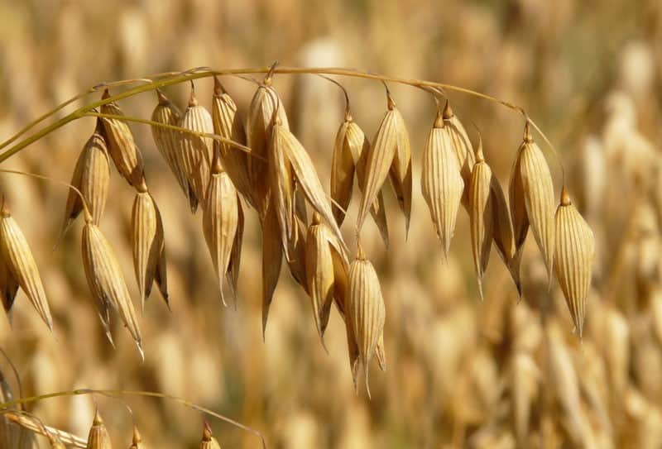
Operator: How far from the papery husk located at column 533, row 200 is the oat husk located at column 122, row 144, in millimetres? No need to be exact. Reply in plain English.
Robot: The distance separating the oat husk located at column 122, row 144 and the papery husk located at column 533, row 200 is roughly 60mm.
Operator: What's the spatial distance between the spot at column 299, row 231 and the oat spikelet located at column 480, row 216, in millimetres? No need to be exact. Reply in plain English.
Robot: Straight-line distance, the spot at column 299, row 231 to the oat spikelet located at column 480, row 216: 27mm.
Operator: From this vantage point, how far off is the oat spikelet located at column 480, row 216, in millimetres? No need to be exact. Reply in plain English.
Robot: The oat spikelet located at column 480, row 216 is at a depth of 224mm.
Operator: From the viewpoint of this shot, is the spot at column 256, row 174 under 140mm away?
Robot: Nope
